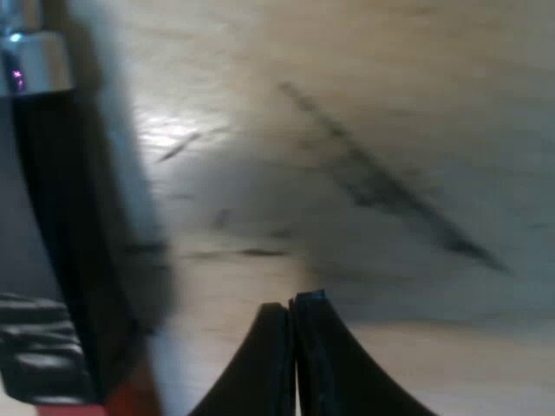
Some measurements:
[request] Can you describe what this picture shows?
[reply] A blurry close-up shows a pale surface with dark marks, a dark object with a shiny metallic end on the left, and dark gripper fingers at the bottom.
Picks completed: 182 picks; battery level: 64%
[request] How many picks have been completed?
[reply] 182 picks
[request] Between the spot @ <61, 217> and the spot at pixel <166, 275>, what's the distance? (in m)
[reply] about 0.032 meters
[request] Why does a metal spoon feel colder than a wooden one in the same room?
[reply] Metal conducts heat away from your hand faster than wood does.
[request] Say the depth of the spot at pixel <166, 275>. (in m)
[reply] about 0.134 meters
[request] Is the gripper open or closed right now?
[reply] It looks closed, with its two dark fingers side by side.
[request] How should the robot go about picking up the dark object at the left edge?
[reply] Move left and grip it gently across its sides.
